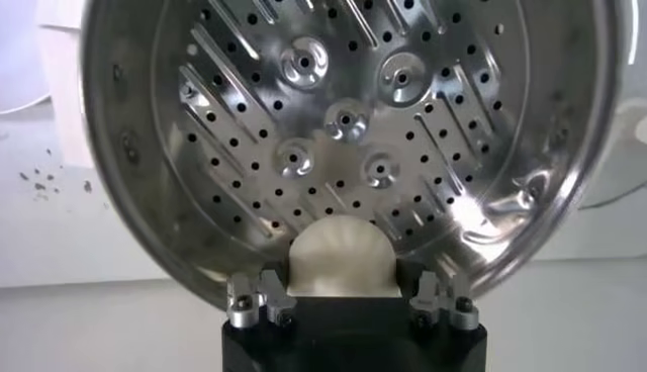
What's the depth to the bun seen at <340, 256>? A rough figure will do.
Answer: about 21 centimetres
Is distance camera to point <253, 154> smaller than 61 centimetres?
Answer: yes
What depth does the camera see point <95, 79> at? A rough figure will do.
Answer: about 17 centimetres
